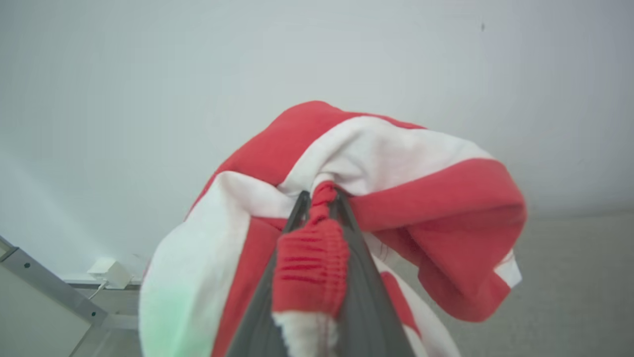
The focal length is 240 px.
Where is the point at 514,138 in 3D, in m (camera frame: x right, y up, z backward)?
(0.327, 0.082, -0.384)

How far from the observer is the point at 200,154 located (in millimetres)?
473

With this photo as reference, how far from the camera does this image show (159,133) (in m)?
0.456

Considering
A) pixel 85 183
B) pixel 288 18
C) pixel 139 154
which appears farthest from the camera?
pixel 85 183

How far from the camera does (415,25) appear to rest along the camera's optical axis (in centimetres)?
31.9

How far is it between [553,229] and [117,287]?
1.133 m

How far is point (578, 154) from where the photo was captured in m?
0.384

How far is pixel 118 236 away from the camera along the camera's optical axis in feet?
2.136

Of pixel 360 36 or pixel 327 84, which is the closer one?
pixel 360 36

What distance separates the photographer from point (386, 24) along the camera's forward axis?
1.059 ft

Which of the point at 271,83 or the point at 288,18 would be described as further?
the point at 271,83

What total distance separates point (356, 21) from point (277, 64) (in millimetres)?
130

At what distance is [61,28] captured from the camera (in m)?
0.369

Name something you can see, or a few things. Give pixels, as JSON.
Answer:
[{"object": "garment", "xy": [396, 164]}]

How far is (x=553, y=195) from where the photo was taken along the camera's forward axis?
43.1 centimetres

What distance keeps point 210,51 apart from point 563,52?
516mm

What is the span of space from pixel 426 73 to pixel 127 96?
0.516 metres

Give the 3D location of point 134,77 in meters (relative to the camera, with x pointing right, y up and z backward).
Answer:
(-0.319, 0.193, -0.402)
